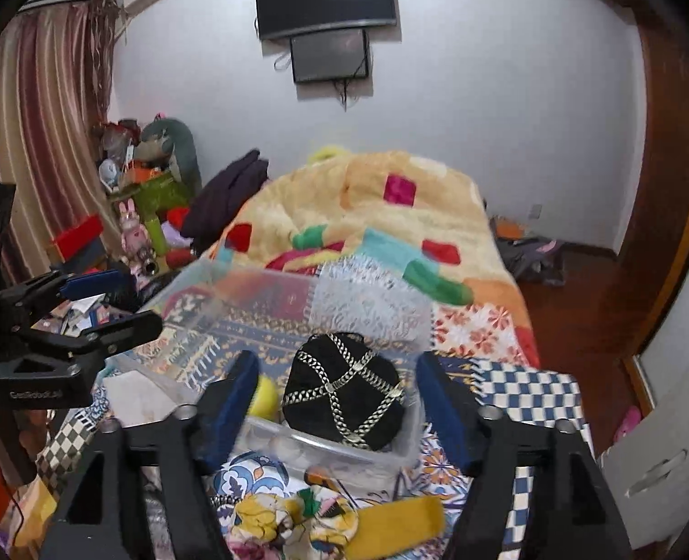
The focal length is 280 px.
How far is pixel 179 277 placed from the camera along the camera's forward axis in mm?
261

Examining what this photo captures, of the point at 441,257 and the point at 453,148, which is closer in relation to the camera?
the point at 441,257

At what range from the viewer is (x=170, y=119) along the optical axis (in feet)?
4.431

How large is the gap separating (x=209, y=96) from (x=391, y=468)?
1.914m

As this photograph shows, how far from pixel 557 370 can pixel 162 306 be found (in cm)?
124.8

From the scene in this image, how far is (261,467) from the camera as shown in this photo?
0.175 m

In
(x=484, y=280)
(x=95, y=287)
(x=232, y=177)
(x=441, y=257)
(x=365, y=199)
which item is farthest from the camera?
(x=232, y=177)

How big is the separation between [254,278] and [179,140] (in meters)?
1.679

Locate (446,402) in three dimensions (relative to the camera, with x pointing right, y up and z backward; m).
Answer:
(0.033, -0.039, -0.081)

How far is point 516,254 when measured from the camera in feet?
4.003

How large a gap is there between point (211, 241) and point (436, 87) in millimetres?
1306

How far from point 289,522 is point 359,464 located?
6.5 cm

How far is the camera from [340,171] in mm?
752

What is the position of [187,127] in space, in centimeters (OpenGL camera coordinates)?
(-99.4, 98.5, -139.8)

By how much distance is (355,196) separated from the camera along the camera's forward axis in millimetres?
724

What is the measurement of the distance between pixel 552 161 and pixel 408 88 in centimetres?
94.7

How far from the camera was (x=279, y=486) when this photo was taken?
163 millimetres

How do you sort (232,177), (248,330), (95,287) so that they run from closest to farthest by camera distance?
(95,287), (248,330), (232,177)

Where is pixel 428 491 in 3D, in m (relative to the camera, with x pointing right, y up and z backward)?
(0.064, -0.155, -0.158)

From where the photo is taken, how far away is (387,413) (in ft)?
0.626

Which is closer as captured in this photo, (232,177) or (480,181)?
(232,177)

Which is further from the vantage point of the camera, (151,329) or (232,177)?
(232,177)

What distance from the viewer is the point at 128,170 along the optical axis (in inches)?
46.00
